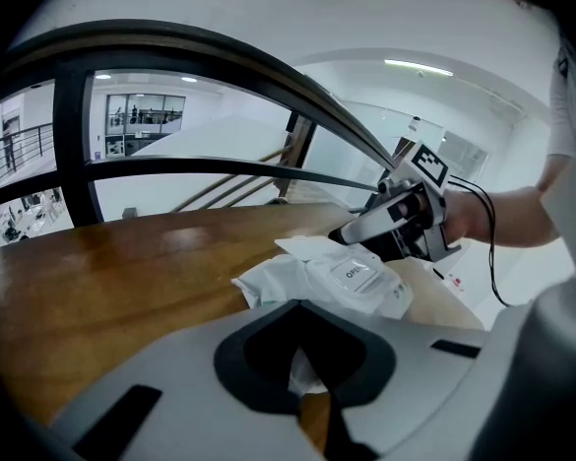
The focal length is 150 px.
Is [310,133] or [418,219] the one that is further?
[310,133]

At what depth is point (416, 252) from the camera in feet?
0.58

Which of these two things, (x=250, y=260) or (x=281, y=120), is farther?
(x=281, y=120)

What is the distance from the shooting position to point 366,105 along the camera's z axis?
8.308ft

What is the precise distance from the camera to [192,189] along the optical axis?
1536 millimetres

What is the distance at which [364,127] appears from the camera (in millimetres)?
442

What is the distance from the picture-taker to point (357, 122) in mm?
405

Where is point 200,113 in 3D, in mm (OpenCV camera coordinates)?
(-3728, -4895, 4740)

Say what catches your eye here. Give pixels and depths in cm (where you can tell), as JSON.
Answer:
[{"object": "raised lid", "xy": [305, 245]}, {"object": "pack", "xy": [335, 279]}, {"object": "dark metal railing", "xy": [222, 164], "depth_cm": 28.6}]

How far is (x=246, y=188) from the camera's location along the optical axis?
1.97 m

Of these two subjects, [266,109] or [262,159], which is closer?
[262,159]

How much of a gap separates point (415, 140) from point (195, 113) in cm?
750.9

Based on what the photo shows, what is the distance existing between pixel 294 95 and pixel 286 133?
1.95m

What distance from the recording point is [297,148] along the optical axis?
1961 mm

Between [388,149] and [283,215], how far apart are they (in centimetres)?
342.8

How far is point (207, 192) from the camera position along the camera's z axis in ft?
5.42

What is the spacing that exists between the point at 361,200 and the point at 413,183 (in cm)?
344.6

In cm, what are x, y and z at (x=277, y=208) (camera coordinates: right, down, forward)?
(-2.3, -4.7, 31.0)
